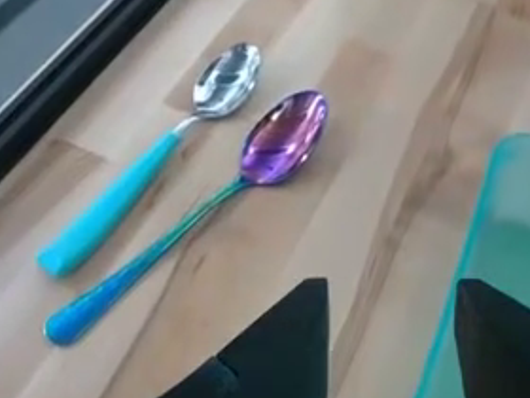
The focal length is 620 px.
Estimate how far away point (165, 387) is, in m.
0.309
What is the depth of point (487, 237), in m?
0.359
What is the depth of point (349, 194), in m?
0.374
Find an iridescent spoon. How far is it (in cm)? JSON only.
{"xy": [284, 135], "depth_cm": 37.1}
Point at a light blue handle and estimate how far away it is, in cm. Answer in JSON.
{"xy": [78, 241], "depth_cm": 34.0}
